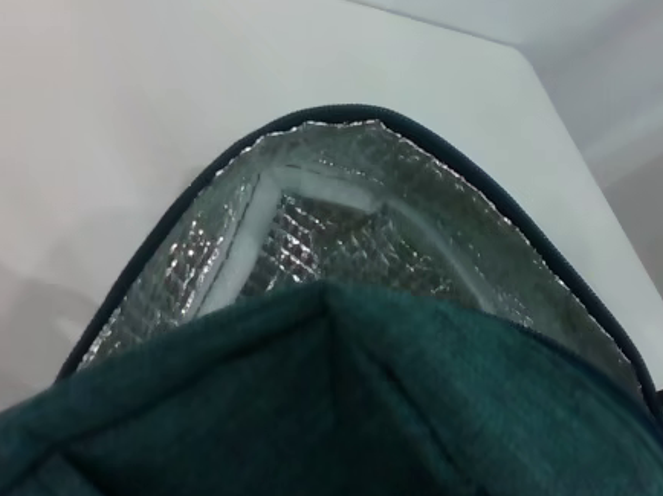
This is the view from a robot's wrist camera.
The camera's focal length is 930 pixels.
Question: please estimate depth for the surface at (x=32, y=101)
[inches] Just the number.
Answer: 15.0

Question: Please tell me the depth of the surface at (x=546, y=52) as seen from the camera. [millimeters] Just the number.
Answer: 876

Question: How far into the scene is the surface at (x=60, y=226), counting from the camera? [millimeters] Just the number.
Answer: 357

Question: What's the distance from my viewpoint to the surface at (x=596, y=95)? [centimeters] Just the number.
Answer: 106.7

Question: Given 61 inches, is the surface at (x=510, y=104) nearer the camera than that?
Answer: yep

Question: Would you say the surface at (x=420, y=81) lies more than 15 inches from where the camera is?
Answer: yep

